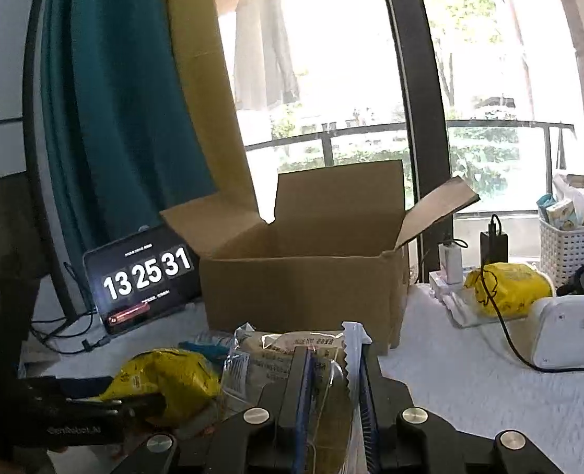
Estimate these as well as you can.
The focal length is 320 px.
1. How far does the camera sit from the point at (105, 262)? [cm]
approximately 57.2 cm
2. Find the open box. Give the pixel, then the depth in cm.
(306, 262), 37.7 cm
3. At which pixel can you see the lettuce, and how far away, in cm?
I can't see the lettuce here.
4. Where in the image can you see the table?
(521, 388)
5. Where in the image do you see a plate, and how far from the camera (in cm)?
No plate in view, so I can't say.
